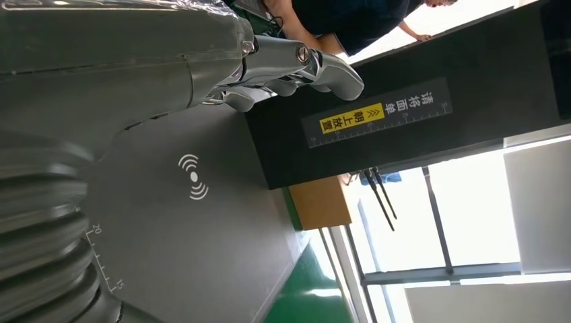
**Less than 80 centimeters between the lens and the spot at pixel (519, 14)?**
yep

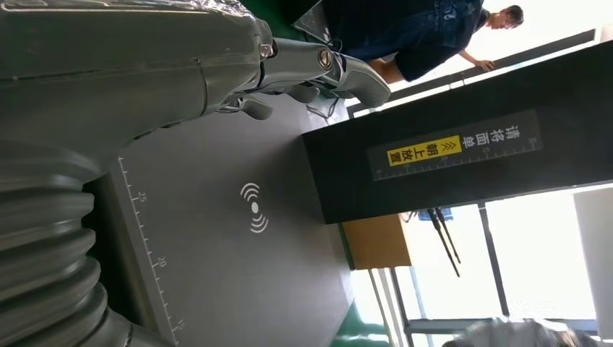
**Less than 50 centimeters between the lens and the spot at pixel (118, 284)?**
yep

